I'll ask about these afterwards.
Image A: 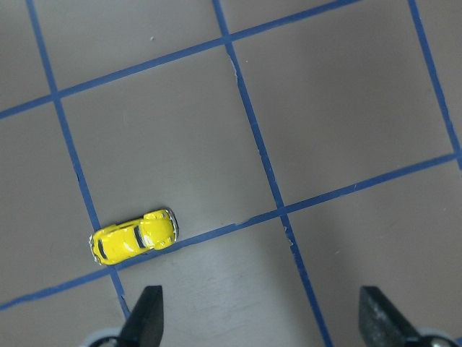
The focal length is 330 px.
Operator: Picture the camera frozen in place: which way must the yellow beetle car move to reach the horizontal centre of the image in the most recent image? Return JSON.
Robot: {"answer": "right"}
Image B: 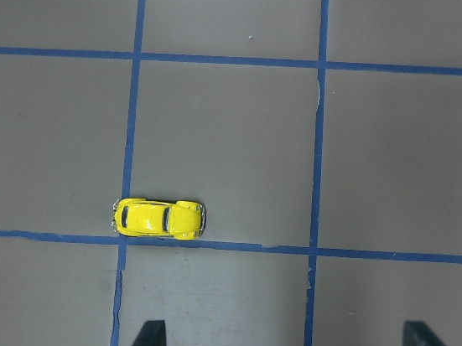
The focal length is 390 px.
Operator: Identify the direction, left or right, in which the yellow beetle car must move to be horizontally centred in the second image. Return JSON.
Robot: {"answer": "right"}
